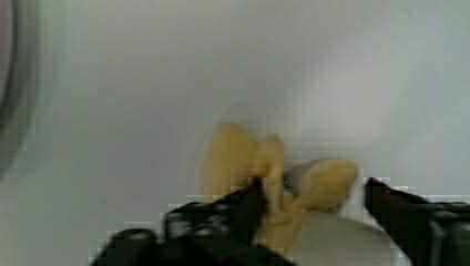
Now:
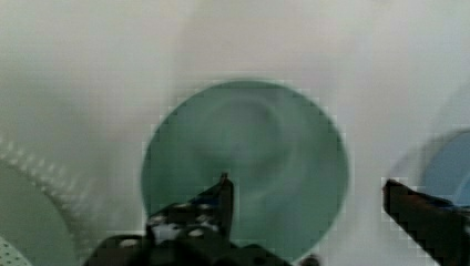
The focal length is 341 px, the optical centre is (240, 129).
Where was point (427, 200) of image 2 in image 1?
on the gripper
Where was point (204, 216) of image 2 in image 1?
on the gripper
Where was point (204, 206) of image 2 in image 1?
on the gripper
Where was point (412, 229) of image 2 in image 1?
on the gripper
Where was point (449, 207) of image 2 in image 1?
on the gripper
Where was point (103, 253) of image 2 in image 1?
on the gripper
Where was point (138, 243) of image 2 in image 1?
on the gripper
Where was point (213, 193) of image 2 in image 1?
on the gripper
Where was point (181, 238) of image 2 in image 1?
on the gripper
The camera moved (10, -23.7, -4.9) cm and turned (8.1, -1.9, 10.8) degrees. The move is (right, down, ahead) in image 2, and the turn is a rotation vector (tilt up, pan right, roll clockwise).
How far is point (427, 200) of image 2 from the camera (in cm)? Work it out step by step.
Match in image 1: it moves with the camera, so can't triangulate
Estimated depth ≈ 13.5 cm
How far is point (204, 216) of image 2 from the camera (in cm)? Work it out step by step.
Match in image 1: it moves with the camera, so can't triangulate
Estimated depth ≈ 12.1 cm
